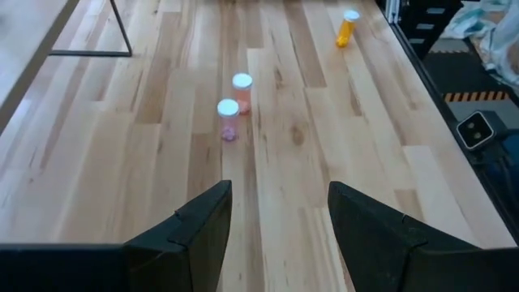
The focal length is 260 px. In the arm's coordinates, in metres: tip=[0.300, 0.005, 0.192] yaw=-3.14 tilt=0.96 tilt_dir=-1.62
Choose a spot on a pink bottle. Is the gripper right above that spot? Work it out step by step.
Pink bottle: at (242, 79)
Where the gripper would land: (258, 276)
Offset right in the image ~ -0.028 m
Offset up in the image ~ 0.230 m
Image right, in the arm's axes = (cos(yaw), sin(yaw)) = (cos(-3.14), sin(-3.14)) = (-1.000, -0.002)
Image up, in the arm's axes = (-sin(yaw), cos(yaw)) = (0.002, -1.000)
Move = offset right * image right + offset up * image up = -0.028 * (-1.000, -0.002) + 0.230 * (0.002, -1.000) = (0.028, -0.230) m
Goal = tip + move = (0.300, 0.005) + (0.028, -0.230) = (0.328, -0.225) m
Length of the move = sqrt(0.028**2 + (-0.230)**2) = 0.232 m
Lined up (within 0.02 m)? 0.232 >= 0.02, so no
